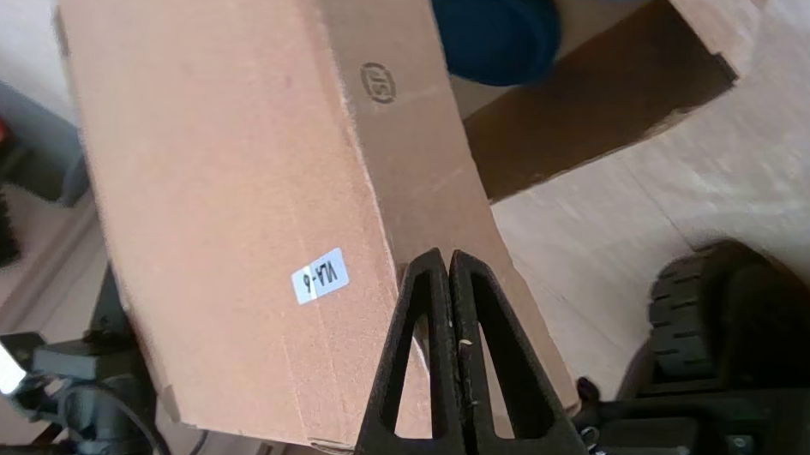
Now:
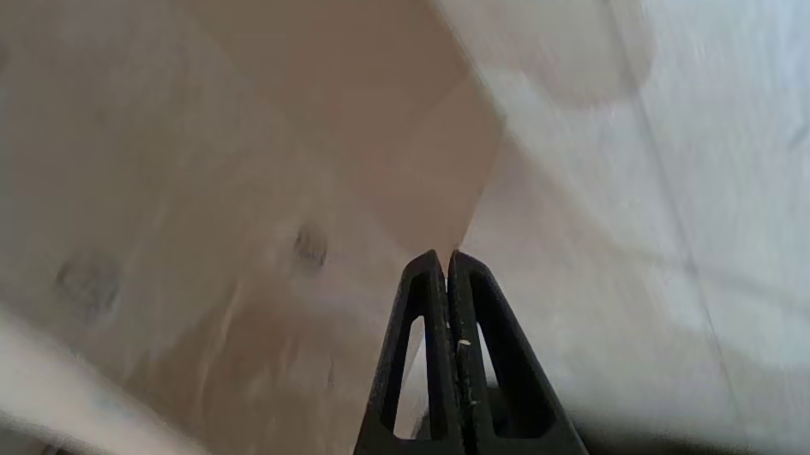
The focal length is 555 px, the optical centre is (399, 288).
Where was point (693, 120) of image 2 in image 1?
out of view
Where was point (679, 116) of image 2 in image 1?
out of view
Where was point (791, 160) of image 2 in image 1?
out of view
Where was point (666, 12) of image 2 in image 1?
out of view
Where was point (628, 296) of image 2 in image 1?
out of view
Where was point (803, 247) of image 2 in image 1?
out of view
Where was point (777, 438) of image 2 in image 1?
out of view
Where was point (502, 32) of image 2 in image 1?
out of view
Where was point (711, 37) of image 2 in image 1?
out of view
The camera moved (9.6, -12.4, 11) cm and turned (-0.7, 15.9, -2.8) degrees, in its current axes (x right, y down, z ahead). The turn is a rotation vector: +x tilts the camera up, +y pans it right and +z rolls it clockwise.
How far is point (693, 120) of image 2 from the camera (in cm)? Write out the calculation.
In image 1: out of view, so can't triangulate
Depth by eye ≈ 22.0 cm
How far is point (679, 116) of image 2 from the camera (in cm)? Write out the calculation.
In image 1: out of view, so can't triangulate
Depth by eye ≈ 22.1 cm
